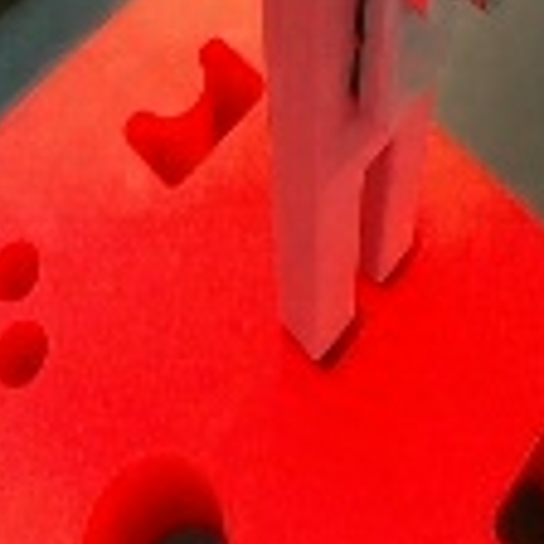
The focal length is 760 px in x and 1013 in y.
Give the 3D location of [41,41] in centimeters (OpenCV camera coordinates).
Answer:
(-9.9, -7.4, 32.6)

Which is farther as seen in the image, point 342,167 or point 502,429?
point 502,429

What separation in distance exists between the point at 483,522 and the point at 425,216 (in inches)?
2.64

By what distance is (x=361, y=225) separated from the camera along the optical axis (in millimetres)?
199

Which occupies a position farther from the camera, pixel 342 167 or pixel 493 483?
pixel 493 483

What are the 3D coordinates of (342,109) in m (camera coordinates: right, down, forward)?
(0.013, -0.023, 0.142)

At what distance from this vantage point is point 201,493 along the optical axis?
0.681 feet

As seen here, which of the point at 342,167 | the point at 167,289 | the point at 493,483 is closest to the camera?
the point at 342,167

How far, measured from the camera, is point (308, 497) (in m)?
0.192

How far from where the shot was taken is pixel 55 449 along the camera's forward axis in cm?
20.2

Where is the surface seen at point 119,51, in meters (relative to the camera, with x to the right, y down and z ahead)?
(-0.051, -0.055, 0.251)

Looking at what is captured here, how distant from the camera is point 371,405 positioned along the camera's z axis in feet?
0.657

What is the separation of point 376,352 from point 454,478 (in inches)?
1.25

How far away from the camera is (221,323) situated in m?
0.212

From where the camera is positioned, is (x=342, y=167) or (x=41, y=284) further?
(x=41, y=284)

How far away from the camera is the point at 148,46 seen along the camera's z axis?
0.251 m

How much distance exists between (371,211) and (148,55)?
0.096 m

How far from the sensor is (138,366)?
20.9 centimetres

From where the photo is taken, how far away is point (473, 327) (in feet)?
0.677

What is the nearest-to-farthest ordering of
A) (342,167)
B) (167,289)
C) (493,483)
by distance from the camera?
(342,167)
(493,483)
(167,289)

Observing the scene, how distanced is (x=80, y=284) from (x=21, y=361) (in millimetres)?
23

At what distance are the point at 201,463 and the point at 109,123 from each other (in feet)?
0.294

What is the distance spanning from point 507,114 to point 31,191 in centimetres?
17.9
